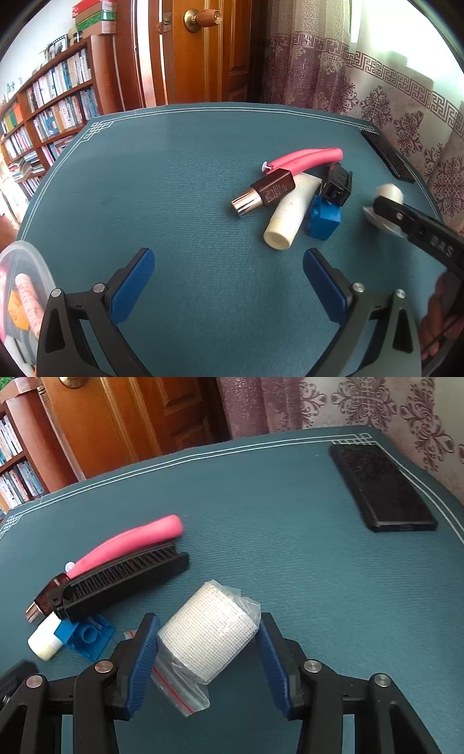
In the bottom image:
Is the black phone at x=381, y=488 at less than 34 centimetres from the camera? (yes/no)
Yes.
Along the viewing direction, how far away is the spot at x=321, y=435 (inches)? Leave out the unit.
12.2
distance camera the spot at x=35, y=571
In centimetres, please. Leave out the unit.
22.5
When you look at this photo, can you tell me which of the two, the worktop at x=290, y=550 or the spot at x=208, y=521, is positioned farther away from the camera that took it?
spot at x=208, y=521
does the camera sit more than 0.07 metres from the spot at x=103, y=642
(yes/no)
Yes.
